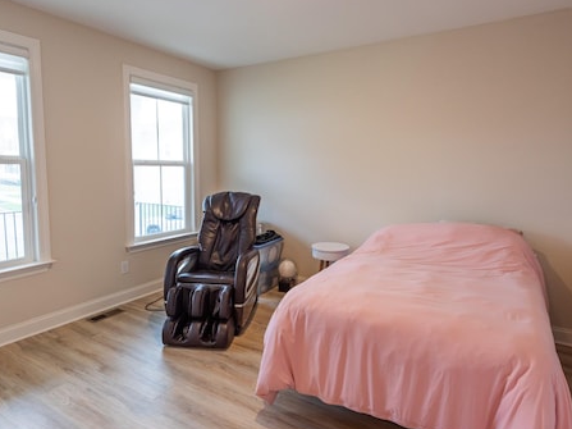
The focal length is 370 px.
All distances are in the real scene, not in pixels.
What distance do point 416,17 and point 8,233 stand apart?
11.7 ft

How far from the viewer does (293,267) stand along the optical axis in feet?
13.0

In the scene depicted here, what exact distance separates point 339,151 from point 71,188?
2.50 meters

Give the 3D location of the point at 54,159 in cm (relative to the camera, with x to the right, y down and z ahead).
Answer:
(-186, -44, 290)

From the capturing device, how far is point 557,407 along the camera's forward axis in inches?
56.0

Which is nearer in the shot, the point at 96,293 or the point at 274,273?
the point at 96,293

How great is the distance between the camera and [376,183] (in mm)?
3586

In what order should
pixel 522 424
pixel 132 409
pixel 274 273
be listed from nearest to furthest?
pixel 522 424
pixel 132 409
pixel 274 273

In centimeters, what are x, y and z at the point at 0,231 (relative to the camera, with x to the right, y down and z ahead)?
(-217, 12, 274)

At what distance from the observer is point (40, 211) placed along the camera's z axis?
2840 millimetres

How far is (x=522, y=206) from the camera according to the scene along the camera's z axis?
2.98 meters

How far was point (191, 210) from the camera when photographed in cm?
432

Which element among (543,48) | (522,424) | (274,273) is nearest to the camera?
(522,424)

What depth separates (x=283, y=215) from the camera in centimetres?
419

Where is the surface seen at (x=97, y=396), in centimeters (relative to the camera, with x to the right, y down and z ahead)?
(-110, 106, 215)

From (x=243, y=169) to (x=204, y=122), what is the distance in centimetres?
73

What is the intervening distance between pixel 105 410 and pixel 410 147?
120 inches

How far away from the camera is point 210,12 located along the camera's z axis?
109 inches

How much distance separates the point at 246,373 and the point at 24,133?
241cm

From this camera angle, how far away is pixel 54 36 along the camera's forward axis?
111 inches

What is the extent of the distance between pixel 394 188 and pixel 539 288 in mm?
1531

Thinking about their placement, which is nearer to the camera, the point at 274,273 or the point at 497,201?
the point at 497,201

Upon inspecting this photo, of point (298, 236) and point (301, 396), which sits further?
point (298, 236)
